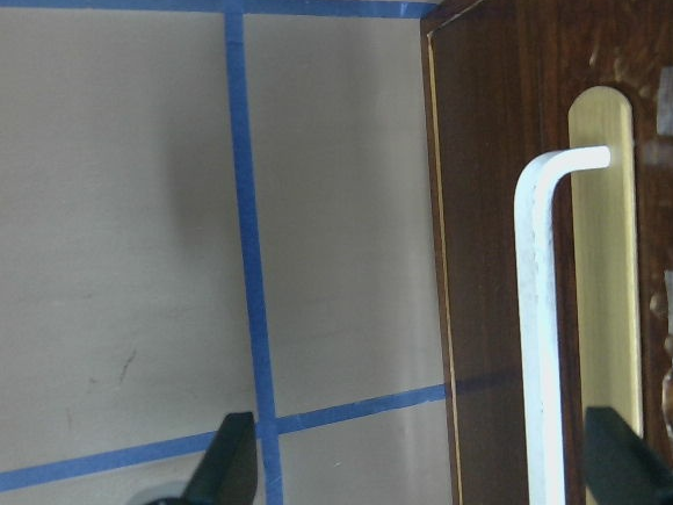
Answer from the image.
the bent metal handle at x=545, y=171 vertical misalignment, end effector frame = 2.9in up.
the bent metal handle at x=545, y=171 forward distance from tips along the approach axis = 1.1in.
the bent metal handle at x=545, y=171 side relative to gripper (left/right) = Right.
